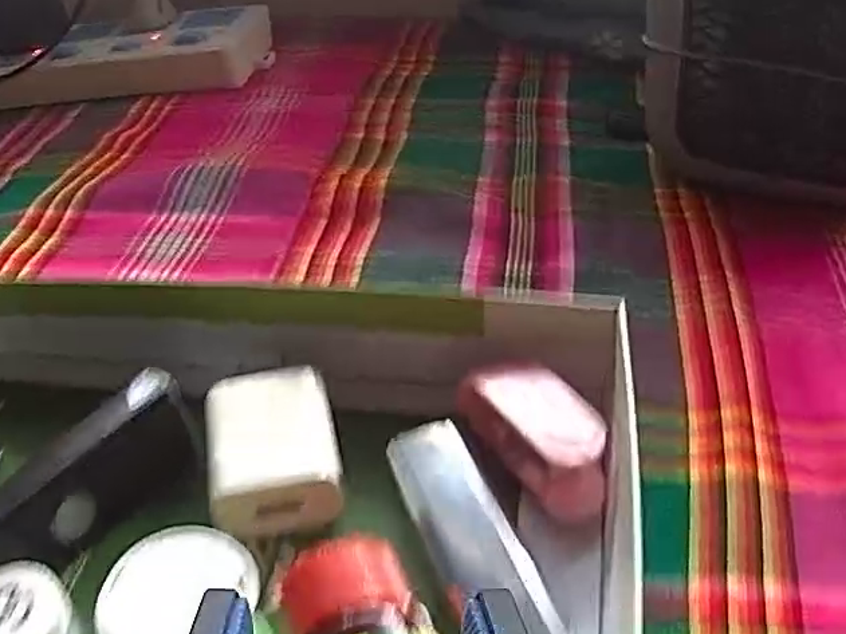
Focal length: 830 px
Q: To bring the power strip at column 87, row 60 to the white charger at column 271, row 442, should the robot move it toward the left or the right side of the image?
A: right
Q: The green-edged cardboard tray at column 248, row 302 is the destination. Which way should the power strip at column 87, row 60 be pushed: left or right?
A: right
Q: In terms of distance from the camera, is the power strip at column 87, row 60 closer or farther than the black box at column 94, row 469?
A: farther
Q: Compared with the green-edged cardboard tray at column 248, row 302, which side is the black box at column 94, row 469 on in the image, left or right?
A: left
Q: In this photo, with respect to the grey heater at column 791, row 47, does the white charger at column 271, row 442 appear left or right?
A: left
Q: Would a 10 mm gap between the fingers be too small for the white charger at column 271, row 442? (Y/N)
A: Y
